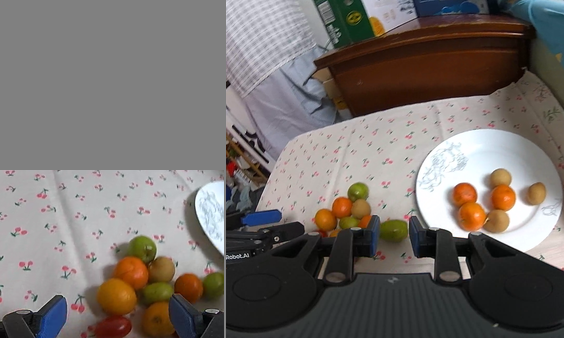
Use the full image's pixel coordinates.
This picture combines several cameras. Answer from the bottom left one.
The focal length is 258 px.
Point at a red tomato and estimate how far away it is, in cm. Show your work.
Location: (113, 327)
Edges: (93, 328), (131, 328)
Span in the image = 131 - 93 = 38 px
True span ≈ 3.2 cm
Distance = focal length · true span / span in the image = 258 · 3.2 / 38 = 21.7 cm
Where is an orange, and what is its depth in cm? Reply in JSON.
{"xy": [157, 318], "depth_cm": 20.6}
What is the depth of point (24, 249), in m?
0.257
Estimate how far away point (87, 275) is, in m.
0.249
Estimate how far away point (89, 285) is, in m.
0.242
